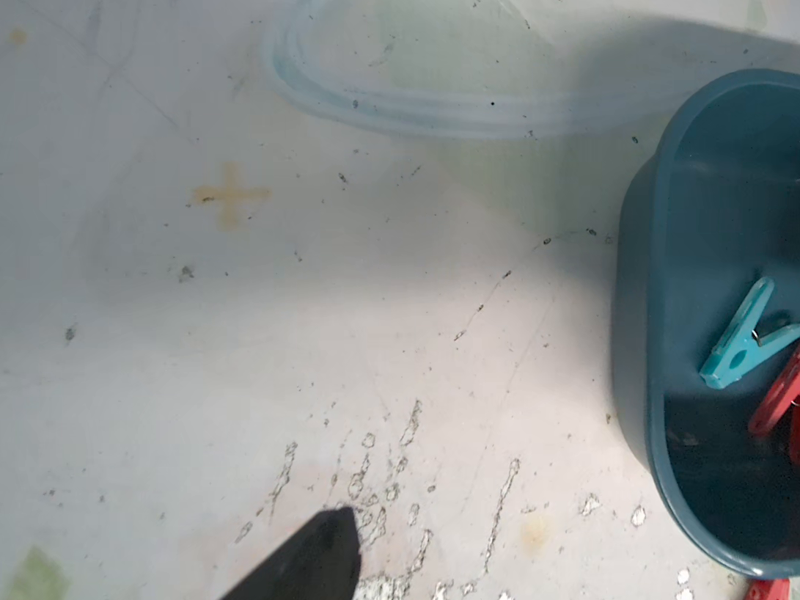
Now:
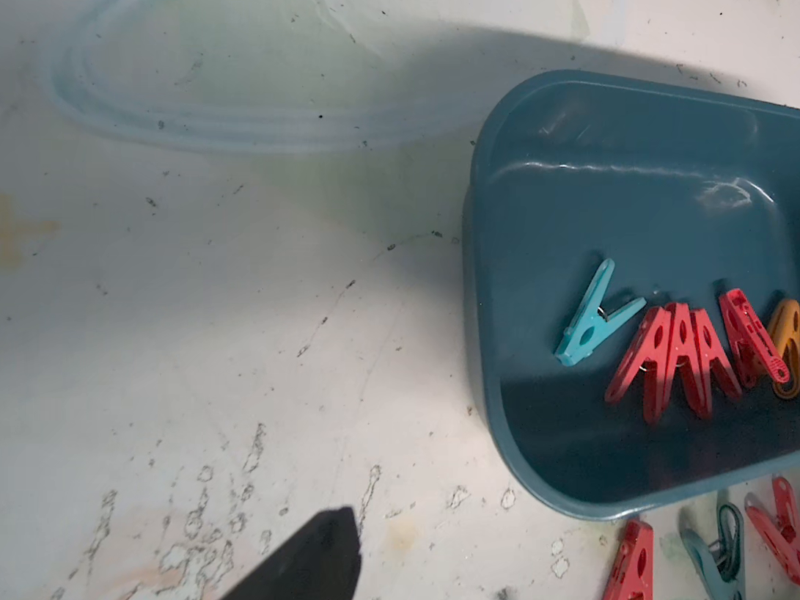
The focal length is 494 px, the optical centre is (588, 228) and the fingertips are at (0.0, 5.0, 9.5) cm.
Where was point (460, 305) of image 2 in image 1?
[608, 308]
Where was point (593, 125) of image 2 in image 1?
[771, 130]
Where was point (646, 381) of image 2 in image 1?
[795, 417]
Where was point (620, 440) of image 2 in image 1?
[761, 477]
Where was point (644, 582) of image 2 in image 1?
out of view
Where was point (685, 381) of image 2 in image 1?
out of view
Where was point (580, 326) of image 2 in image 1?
[731, 348]
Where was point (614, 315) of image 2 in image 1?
[768, 339]
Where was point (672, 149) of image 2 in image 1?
out of view
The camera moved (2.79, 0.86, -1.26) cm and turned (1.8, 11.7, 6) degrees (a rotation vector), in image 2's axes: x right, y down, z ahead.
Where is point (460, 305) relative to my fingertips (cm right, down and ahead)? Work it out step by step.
Same point in image 1: (608, 308)
Lens distortion: small
Without the rotation = (608, 308) rotated by (-1.8, -11.7, -6) degrees = (516, 328)
Shift in x = 516 - 460 = 56 px
Pixels from centre = 516 - 588 = -72 px
Depth = (focal length * move right - pixels from centre * move ahead) / shift = (494 * 2.79 - (-72) * (-1.26)) / 56 = (1378.26 - 90.72) / 56 = 1287.54 / 56 = 23.0 cm
Right of the camera ≈ -5.9 cm
Down from the camera ≈ 3.4 cm
Offset = (right, down, depth) - fingertips = (-5.9, 3.4, 23.0) - (0.0, 5.0, 9.5) = (-5.9, -1.6, 13.5) cm
Would closing now pinch that exact spot? no
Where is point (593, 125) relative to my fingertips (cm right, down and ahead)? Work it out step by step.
Same point in image 1: (771, 130)
Lens distortion: small
Without the rotation = (771, 130) rotated by (-1.8, -11.7, -6) degrees = (653, 138)
Shift in x = 653 - 593 = 60 px
Pixels from centre = 653 - 588 = 65 px
Depth = (focal length * move right - pixels from centre * move ahead) / shift = (494 * 2.79 - 65 * (-1.26)) / 60 = (1378.26 - (-81.9)) / 60 = 1460.16 / 60 = 24.3 cm
Right of the camera ≈ 0.3 cm
Down from the camera ≈ -4.7 cm
Offset = (right, down, depth) - fingertips = (0.3, -4.7, 24.3) - (0.0, 5.0, 9.5) = (0.3, -9.7, 14.8) cm
Would closing now pinch that exact spot? no
